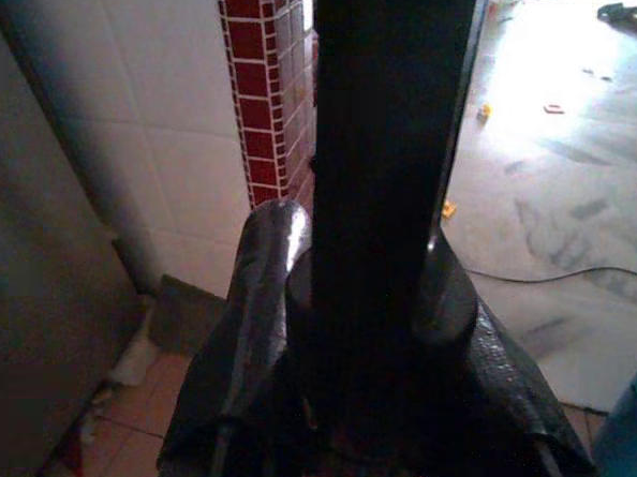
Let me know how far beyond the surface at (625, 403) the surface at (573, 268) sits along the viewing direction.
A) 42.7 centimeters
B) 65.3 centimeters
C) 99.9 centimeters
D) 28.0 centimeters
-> A
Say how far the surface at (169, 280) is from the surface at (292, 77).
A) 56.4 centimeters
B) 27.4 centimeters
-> A
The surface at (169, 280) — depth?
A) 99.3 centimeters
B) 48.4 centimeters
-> A
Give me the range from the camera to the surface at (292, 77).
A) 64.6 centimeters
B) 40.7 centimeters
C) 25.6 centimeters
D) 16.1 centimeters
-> A
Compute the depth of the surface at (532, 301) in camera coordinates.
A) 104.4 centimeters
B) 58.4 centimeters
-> A
